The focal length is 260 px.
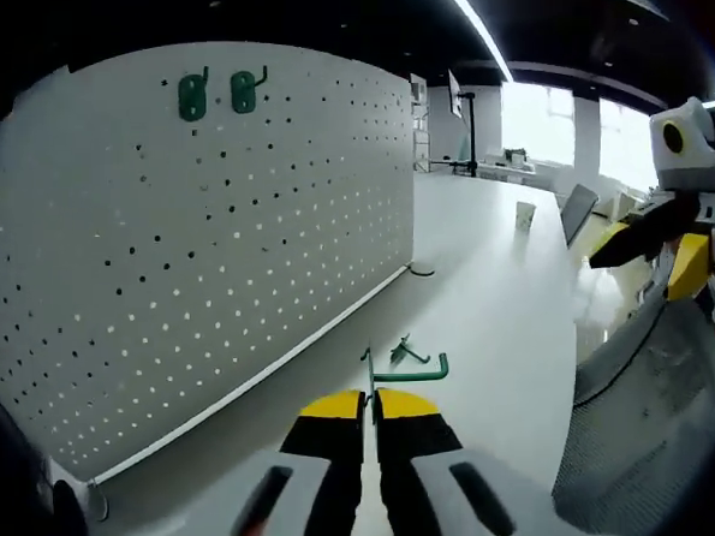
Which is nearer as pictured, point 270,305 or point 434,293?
point 270,305

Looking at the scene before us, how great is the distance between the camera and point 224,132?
0.179m

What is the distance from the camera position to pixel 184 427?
0.198 metres

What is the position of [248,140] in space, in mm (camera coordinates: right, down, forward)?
(-102, -118, 199)

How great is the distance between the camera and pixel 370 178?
1.155 feet

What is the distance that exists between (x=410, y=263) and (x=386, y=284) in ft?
0.304

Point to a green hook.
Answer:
(406, 375)

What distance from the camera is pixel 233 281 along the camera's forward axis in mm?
231

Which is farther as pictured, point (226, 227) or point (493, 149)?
point (493, 149)

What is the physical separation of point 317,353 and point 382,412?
0.257m

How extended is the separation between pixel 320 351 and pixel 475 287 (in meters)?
0.294

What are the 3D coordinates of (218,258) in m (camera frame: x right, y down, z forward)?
(-0.129, -0.009, 0.211)

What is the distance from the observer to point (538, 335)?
30.0cm

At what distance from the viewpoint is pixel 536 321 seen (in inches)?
12.86

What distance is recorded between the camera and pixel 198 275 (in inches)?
7.82

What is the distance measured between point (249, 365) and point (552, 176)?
545.4cm

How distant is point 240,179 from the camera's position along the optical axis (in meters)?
0.208

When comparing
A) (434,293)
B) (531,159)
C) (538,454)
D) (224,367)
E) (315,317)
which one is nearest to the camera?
(538,454)
